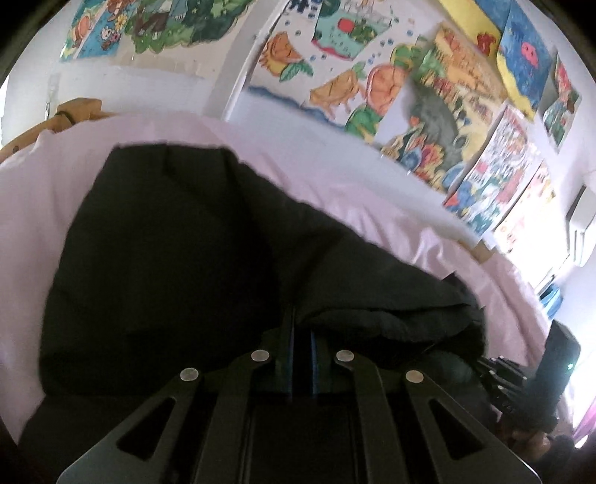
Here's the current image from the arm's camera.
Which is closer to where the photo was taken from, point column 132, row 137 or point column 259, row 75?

point column 132, row 137

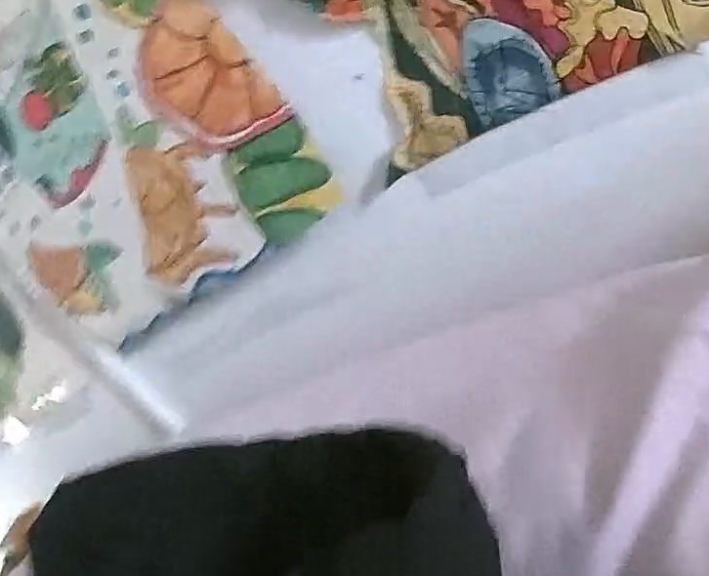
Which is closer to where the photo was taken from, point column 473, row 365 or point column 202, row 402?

point column 473, row 365

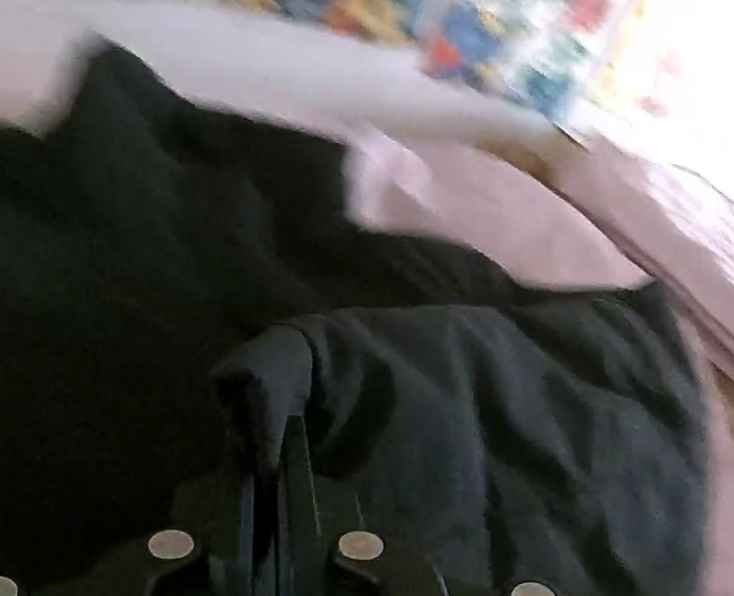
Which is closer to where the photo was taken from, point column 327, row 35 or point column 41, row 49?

point column 41, row 49

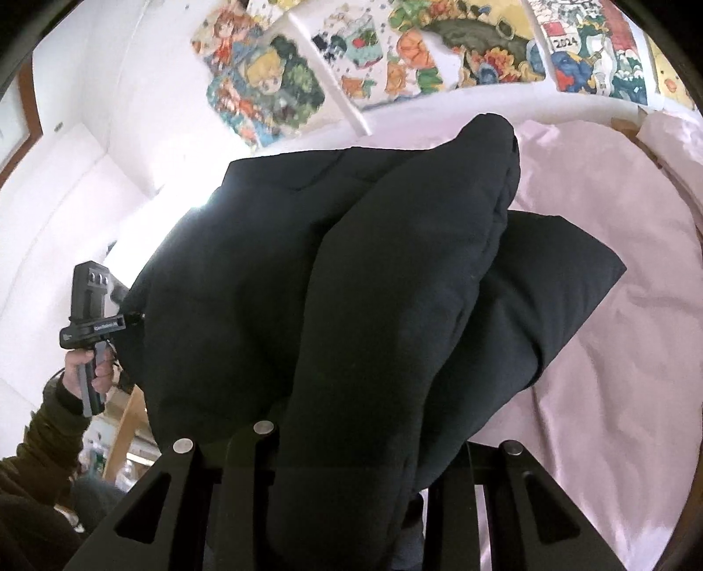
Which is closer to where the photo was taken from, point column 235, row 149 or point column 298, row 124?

point column 298, row 124

